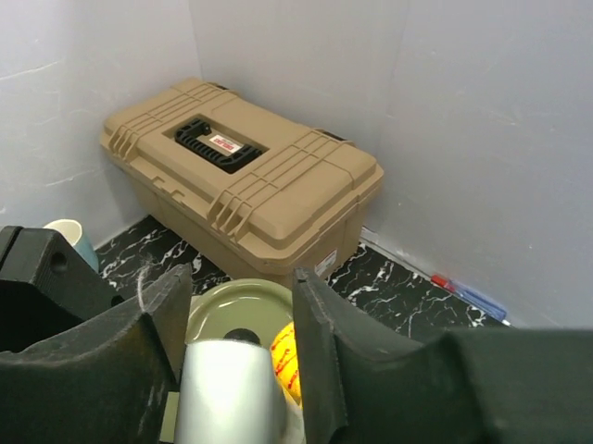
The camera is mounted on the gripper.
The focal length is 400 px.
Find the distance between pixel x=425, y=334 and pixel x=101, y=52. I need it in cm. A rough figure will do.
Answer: ~68 centimeters.
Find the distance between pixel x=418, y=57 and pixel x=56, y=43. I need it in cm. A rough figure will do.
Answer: ~52 centimeters.
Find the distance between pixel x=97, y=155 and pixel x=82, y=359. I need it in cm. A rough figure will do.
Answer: ~75 centimeters.
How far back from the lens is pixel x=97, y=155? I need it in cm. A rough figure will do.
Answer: ~71 centimeters.
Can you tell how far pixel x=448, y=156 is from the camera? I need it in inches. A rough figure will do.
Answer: ~23 inches.
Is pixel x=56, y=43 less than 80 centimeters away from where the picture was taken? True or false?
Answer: True.
